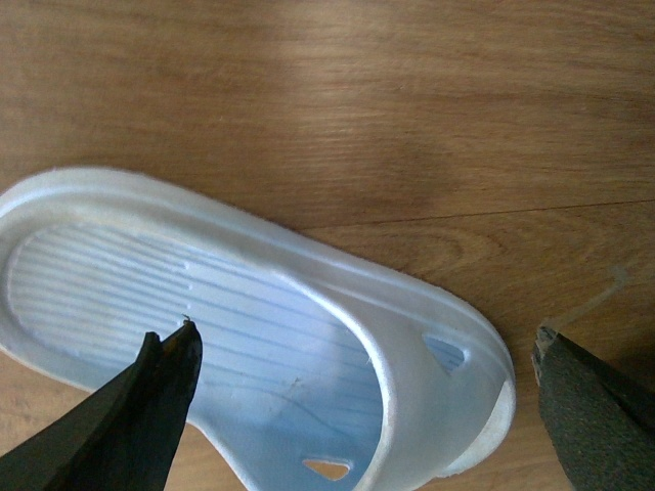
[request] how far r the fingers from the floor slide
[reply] 61 millimetres
